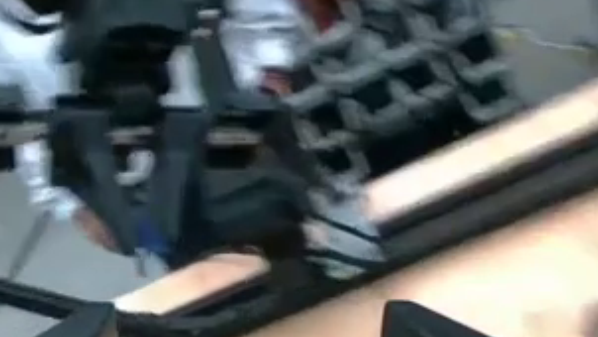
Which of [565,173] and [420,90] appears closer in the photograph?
[565,173]

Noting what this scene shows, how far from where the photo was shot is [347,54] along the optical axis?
87.01 inches

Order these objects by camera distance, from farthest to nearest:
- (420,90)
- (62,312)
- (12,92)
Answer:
1. (420,90)
2. (62,312)
3. (12,92)

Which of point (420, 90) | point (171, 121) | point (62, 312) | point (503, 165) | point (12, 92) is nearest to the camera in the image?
point (12, 92)

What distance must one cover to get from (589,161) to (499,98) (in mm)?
1732

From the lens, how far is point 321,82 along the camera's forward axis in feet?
7.31

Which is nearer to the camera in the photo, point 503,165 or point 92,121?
point 92,121

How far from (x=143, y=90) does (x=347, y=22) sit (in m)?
1.89

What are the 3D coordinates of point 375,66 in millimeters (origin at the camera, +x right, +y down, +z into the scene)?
(237, -330, 2206)

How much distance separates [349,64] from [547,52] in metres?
1.07

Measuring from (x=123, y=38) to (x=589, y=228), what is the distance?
0.43 metres

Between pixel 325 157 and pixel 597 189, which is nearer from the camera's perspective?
pixel 597 189

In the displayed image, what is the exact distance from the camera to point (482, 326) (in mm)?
529

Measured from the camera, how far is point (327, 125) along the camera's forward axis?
230.2cm

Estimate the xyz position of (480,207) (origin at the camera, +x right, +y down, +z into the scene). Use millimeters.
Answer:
(166, 38, 640)

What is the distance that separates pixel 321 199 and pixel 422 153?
162.1cm

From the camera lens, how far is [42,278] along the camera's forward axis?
311.2 centimetres

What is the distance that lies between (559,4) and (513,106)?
116.7 centimetres

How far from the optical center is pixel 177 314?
0.69 metres

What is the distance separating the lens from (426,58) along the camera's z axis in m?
2.22

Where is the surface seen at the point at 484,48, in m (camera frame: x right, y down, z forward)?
(0.588, -0.386, 2.259)

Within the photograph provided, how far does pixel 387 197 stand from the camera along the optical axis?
29.15 inches

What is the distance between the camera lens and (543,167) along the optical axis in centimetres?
65.2
